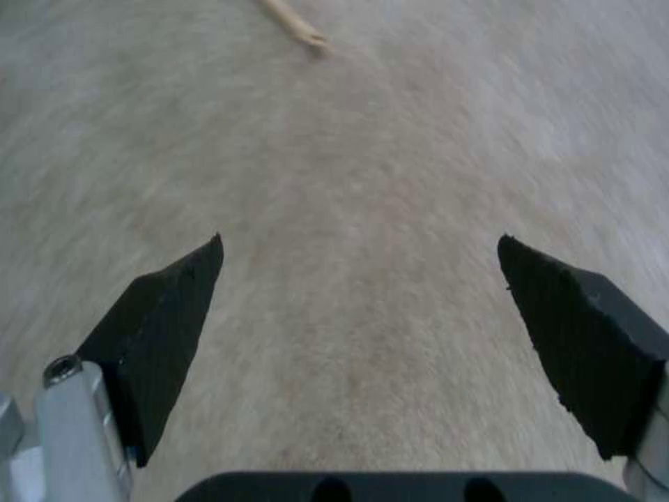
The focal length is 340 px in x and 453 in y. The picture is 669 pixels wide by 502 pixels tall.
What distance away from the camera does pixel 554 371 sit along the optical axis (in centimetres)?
9.7

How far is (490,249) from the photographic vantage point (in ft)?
1.07

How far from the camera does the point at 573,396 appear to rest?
0.09m

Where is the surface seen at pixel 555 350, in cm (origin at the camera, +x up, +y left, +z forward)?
(-2.2, -6.3, 9.7)

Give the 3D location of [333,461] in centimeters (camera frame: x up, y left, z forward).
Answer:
(-11.7, 0.2, 24.6)

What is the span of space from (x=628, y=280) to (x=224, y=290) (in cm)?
39.5

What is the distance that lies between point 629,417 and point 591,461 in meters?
0.27

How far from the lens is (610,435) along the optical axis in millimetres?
79

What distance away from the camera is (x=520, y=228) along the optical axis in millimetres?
339

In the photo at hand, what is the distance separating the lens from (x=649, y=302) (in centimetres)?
33.5

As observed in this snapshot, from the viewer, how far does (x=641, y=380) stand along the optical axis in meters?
0.07

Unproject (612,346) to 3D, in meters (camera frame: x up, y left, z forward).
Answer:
(-0.017, -0.065, 0.079)

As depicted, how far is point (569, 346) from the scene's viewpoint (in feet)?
0.30

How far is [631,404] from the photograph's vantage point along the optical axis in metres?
0.07
